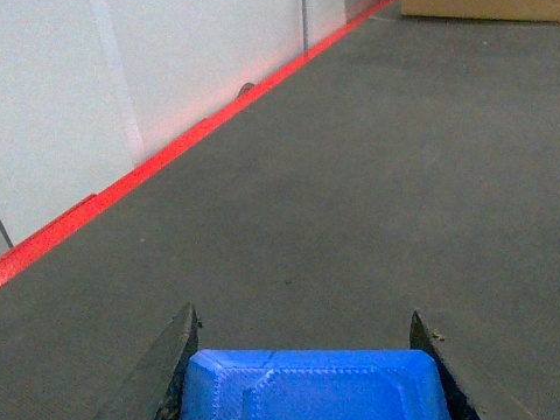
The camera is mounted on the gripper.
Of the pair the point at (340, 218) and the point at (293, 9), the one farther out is the point at (293, 9).
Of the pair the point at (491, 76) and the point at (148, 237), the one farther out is the point at (491, 76).
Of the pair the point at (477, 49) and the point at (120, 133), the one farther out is the point at (477, 49).
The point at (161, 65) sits 71.3 centimetres from the camera.
